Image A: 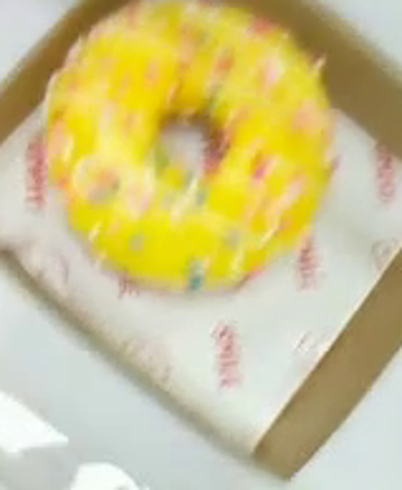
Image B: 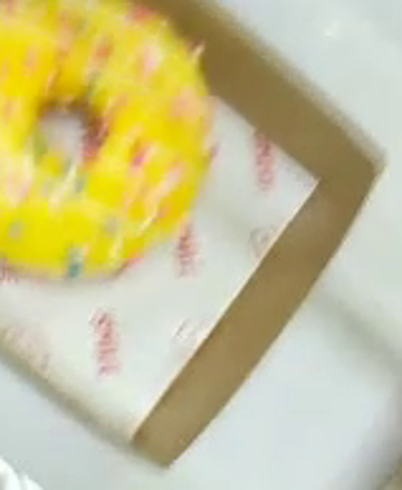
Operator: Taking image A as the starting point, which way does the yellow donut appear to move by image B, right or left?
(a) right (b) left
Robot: (b) left
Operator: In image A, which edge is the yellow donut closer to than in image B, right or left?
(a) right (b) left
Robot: (a) right
